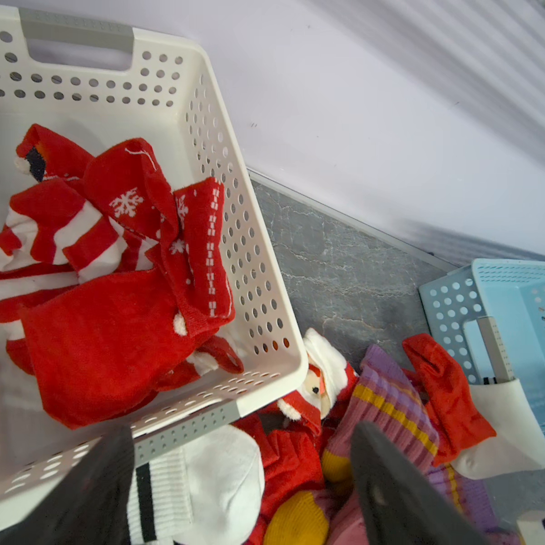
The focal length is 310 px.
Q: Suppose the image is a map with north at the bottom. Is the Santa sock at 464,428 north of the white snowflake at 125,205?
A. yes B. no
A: A.
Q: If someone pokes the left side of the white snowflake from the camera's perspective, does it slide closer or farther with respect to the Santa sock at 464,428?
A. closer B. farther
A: A.
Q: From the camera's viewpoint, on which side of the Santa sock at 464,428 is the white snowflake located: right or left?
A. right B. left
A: B.
